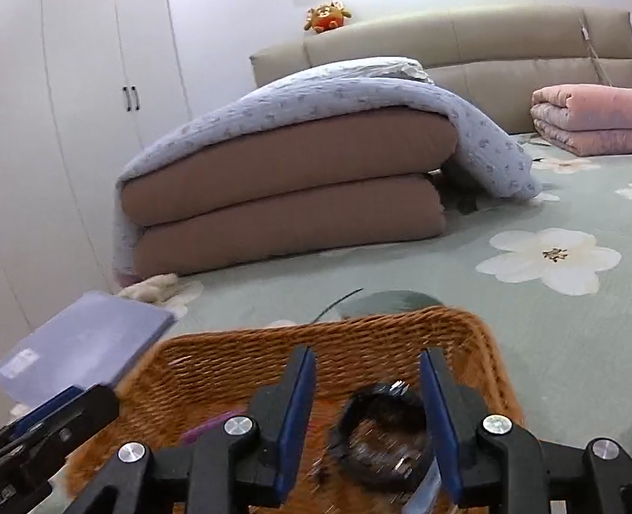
| estimated depth of point (298, 152) | 577 mm |
| measured depth of point (249, 4) | 1633 mm |
| distance camera to point (244, 67) | 1773 mm |
| camera depth of point (485, 423) | 74 mm |
| point (571, 3) z distance from camera | 1159 mm |
| camera-to-point (555, 374) distance | 236 mm |
| point (177, 466) z-depth | 73 mm |
